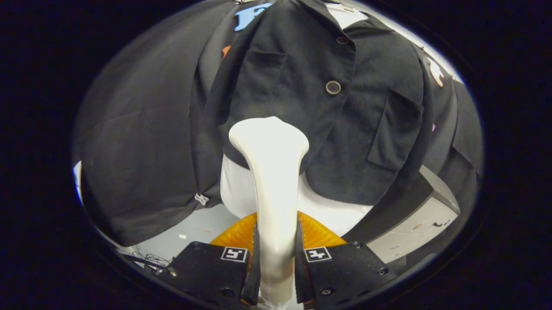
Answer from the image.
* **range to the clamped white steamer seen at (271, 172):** 12.6 cm.
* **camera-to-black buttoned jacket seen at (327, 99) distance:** 18.8 cm.
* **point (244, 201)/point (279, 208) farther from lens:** Point (244, 201).
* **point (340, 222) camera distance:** 25.3 cm.
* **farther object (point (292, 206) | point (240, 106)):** Point (240, 106).
